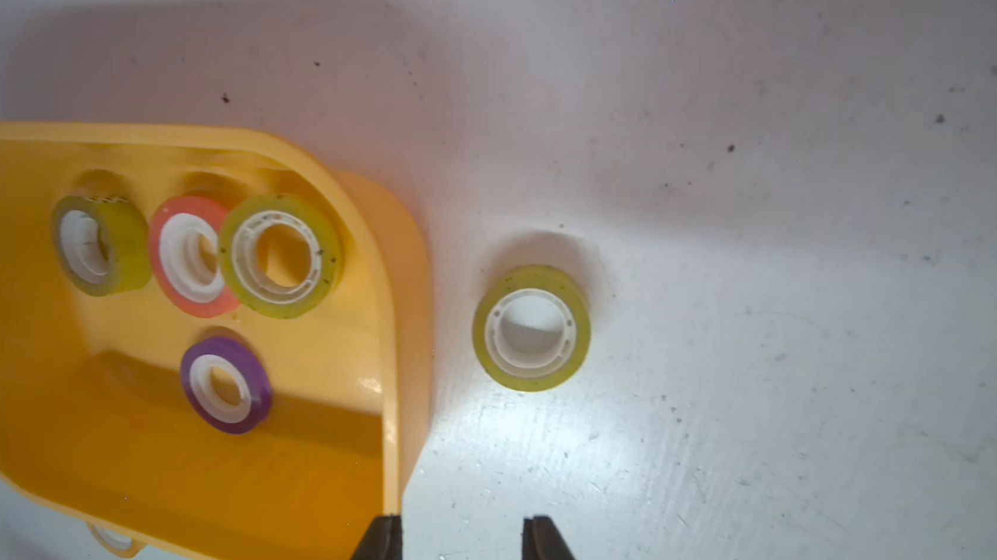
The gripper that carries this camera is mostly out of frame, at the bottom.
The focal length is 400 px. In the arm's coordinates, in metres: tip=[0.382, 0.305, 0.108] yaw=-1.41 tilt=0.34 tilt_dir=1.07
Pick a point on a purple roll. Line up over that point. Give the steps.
Purple roll: pixel (218, 353)
Spot straight below the gripper: (530, 382)
Offset right in the picture ≈ -0.165 m
Offset up in the picture ≈ -0.001 m
Picture right, in the arm's axes = (cos(yaw), sin(yaw)) = (cos(-1.41), sin(-1.41)) = (0.160, -0.987)
Picture up, in the arm's axes = (-sin(yaw), cos(yaw)) = (0.987, 0.160)
Move = offset right * picture right + offset up * picture up = -0.165 * (0.160, -0.987) + (-0.001) * (0.987, 0.160) = (-0.027, 0.163) m
Goal = tip + move = (0.382, 0.305) + (-0.027, 0.163) = (0.355, 0.468) m
Length of the move = sqrt((-0.027)^2 + 0.163^2) = 0.165 m
Already lined up (within 0.02 m)? 0.165 >= 0.02, so no
